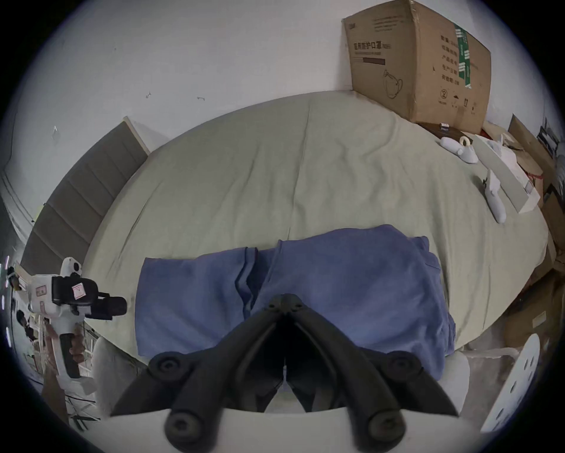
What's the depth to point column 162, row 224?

About 0.33m

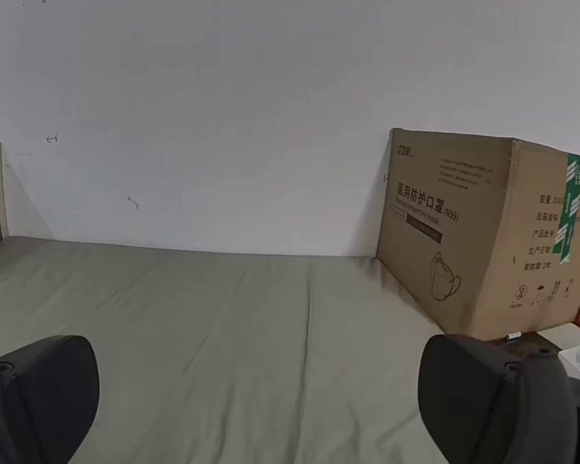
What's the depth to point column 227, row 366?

About 0.59m

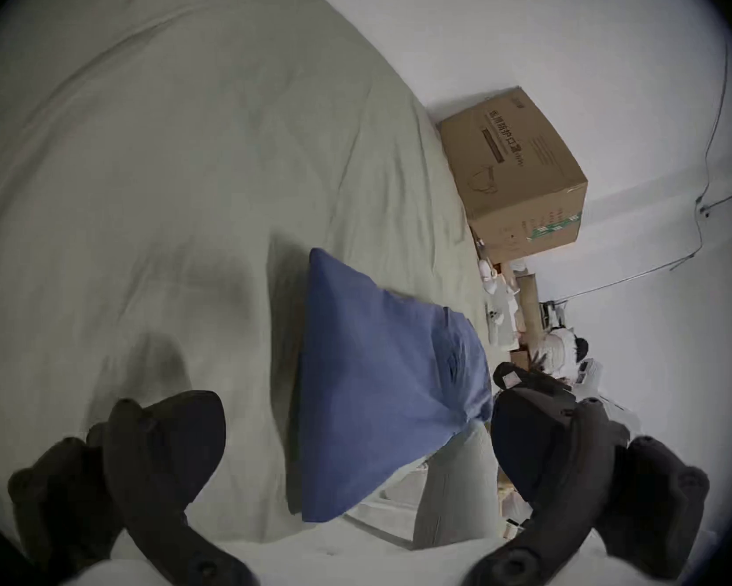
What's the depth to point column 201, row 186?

About 0.12m

